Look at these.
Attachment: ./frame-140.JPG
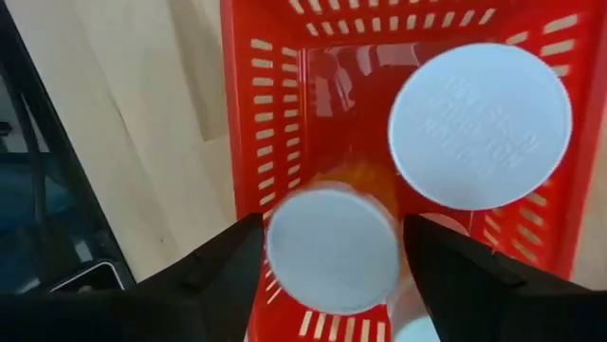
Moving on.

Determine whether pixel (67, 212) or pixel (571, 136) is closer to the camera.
pixel (571, 136)
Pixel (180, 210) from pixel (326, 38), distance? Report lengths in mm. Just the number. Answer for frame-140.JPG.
139
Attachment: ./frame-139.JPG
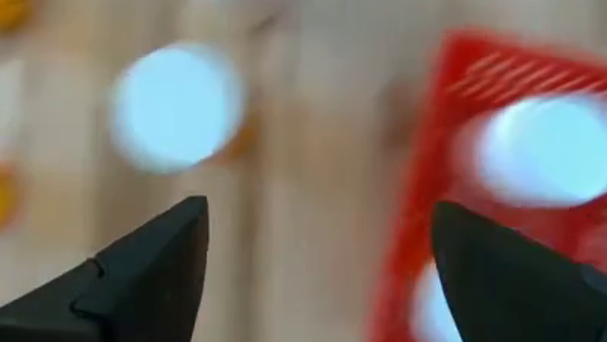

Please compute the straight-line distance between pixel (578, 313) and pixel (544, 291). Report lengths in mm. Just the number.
7
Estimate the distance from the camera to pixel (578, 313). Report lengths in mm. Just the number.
65
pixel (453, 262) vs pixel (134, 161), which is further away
pixel (134, 161)
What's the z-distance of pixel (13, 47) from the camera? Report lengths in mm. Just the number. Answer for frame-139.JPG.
245
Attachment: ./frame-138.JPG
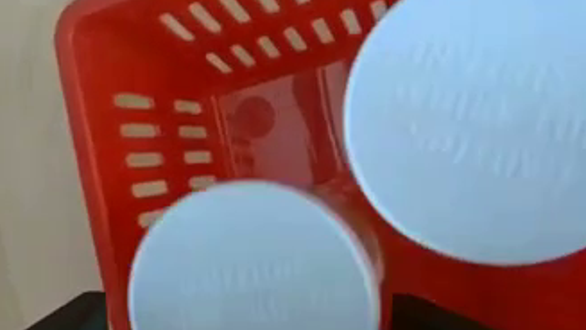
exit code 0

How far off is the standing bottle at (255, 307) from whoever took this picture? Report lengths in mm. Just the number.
86
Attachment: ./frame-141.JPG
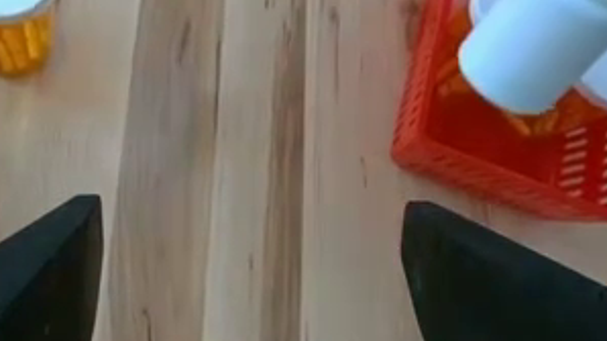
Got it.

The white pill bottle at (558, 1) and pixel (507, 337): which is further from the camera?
white pill bottle at (558, 1)
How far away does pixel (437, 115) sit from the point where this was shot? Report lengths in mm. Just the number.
354
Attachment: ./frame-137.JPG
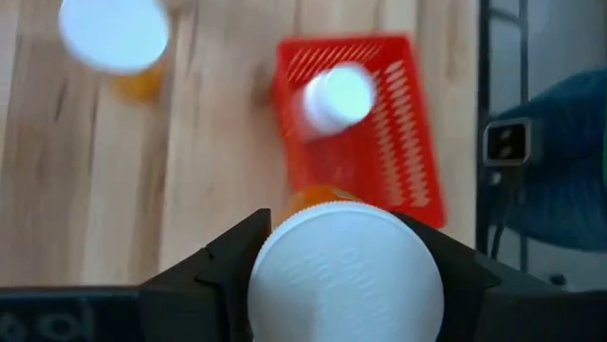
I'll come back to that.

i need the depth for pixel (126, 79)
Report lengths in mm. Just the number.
177
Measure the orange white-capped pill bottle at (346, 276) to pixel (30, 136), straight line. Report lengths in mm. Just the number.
214
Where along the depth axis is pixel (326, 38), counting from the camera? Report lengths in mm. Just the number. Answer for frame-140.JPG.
141
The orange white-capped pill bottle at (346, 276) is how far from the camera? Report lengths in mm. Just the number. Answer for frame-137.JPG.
67
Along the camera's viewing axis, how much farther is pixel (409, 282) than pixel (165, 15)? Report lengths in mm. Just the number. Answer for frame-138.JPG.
33
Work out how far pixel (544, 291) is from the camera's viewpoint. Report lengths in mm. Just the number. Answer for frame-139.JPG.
71
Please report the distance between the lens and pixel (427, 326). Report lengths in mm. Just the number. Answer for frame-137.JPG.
68
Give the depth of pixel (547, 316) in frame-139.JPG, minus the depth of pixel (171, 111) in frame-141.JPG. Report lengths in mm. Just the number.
-240
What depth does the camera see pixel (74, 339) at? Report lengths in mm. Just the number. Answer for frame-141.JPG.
87
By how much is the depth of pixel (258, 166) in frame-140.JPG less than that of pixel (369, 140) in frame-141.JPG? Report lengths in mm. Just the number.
217
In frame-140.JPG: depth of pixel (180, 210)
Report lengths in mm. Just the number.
200
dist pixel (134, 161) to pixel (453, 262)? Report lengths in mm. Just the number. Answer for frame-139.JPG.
187
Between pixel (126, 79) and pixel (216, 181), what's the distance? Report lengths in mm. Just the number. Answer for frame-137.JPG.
87
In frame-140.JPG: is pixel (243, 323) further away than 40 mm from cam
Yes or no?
Yes.
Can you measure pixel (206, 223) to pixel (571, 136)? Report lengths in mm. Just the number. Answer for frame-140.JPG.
184
